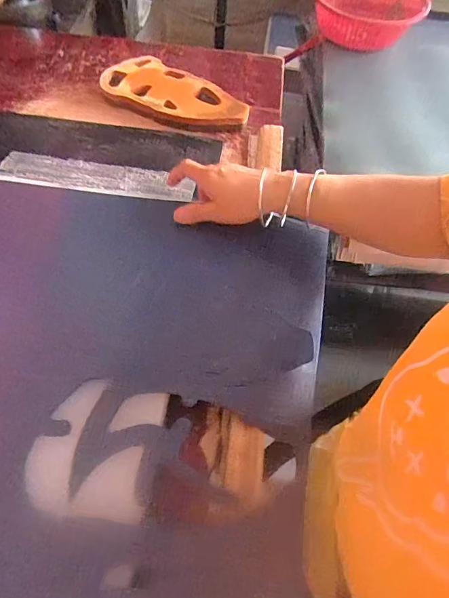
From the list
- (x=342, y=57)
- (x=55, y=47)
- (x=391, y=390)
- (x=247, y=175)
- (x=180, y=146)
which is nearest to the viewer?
(x=391, y=390)

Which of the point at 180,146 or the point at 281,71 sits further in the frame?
the point at 281,71

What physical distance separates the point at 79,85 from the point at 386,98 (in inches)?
41.59

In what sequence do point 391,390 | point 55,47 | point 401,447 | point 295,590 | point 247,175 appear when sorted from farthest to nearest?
point 55,47
point 247,175
point 295,590
point 391,390
point 401,447

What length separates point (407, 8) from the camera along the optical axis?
58.88 inches

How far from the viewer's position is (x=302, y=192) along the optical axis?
405 mm

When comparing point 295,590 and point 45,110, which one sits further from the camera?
point 45,110

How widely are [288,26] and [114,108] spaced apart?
1.47 meters

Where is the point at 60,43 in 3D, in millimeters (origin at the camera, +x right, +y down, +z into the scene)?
(-299, -466, 730)

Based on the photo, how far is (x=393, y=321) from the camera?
1205 millimetres

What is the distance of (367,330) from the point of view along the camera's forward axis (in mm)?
1223

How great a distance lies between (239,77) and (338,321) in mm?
759

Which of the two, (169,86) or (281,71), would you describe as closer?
(169,86)

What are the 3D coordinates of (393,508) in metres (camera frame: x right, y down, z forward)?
(0.105, 0.130, 0.249)

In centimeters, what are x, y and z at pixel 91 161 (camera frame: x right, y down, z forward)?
(-18.4, -19.0, 55.7)

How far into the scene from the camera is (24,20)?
77.5 centimetres

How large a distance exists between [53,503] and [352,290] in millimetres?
1032

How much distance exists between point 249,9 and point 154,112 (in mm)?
1332

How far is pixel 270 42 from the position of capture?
1.91 m

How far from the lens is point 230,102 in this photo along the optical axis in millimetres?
621

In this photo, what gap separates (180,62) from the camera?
0.74 m

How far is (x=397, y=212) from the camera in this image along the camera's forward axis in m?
0.41

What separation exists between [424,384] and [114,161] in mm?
484
